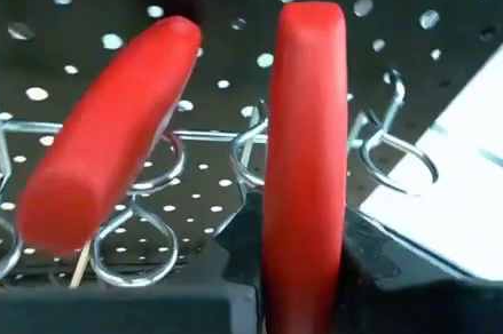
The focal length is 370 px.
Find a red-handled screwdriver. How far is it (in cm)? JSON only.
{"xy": [306, 144], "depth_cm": 6.3}
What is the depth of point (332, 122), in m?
0.063
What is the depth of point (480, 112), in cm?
211.4
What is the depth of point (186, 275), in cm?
6.1
